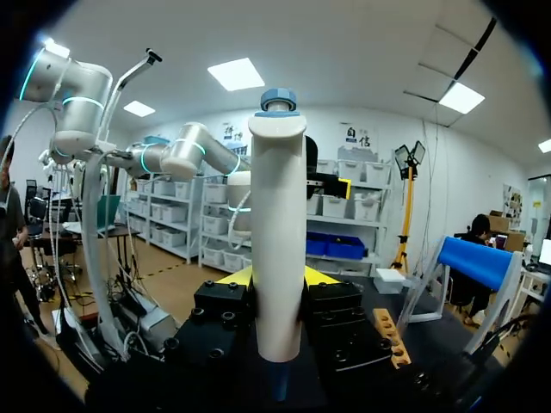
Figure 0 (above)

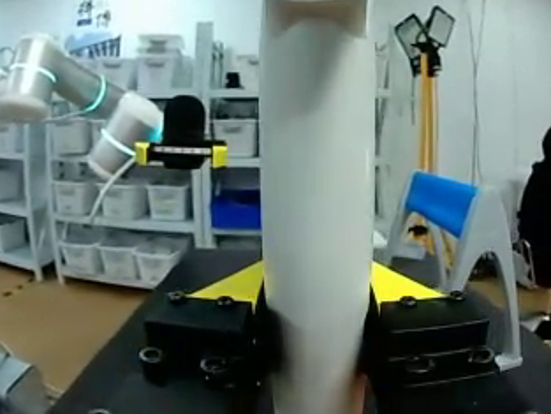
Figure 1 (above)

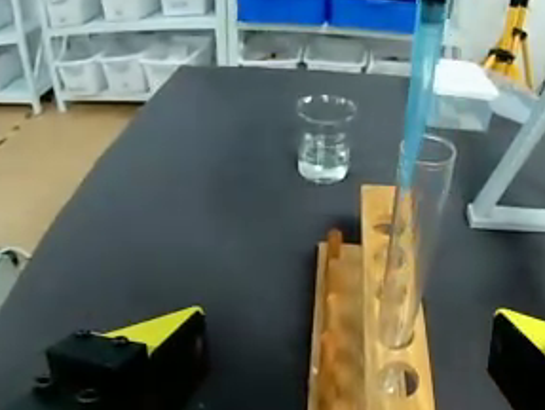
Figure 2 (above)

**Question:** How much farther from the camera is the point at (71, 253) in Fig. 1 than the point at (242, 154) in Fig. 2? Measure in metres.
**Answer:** 1.87

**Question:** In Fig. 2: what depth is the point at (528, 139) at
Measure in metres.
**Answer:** 0.31

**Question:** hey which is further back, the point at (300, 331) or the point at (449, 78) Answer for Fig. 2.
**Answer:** point at (449, 78)

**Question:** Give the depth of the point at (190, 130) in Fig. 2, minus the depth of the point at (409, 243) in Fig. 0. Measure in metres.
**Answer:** -1.49

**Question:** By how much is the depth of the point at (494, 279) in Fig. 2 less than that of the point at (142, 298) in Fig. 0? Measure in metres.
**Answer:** 0.49

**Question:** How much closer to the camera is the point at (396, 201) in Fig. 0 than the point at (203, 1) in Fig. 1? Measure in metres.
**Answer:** 0.42

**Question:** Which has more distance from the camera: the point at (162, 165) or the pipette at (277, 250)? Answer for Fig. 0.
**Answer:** point at (162, 165)

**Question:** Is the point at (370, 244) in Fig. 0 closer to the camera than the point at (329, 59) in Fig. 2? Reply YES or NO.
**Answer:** NO

